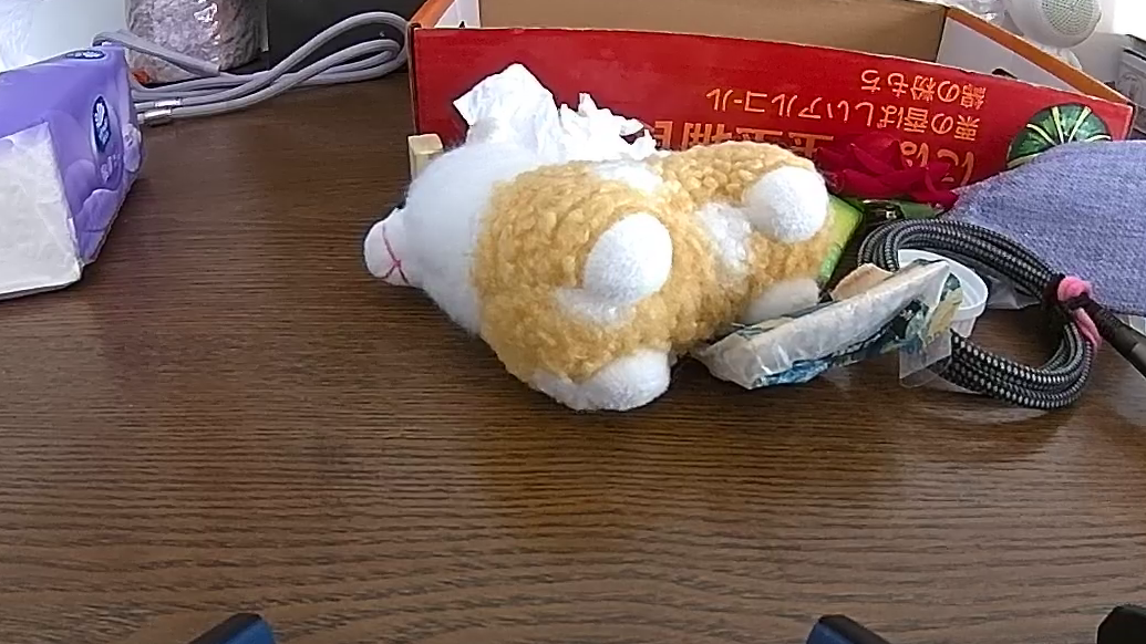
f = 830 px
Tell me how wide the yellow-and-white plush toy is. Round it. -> 6 centimeters
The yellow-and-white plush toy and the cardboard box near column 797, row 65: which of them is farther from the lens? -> the cardboard box
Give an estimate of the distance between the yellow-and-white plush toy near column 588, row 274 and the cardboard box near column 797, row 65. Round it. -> 18 centimeters
